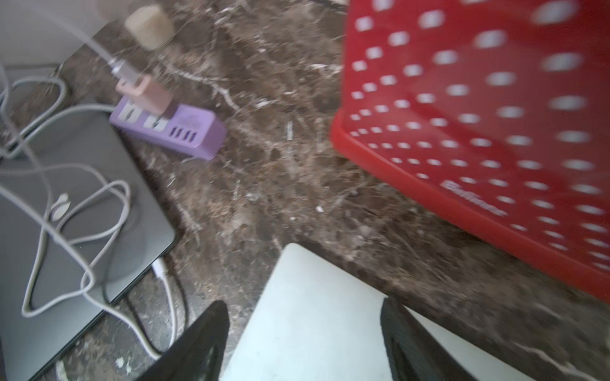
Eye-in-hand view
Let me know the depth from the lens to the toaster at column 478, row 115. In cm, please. 11.0 cm
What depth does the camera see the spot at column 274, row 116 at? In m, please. 0.283 m
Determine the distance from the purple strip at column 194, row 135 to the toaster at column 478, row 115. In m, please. 0.266 m
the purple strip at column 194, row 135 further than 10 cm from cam yes
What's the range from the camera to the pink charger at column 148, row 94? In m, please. 0.236 m
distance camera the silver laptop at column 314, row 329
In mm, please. 186 mm
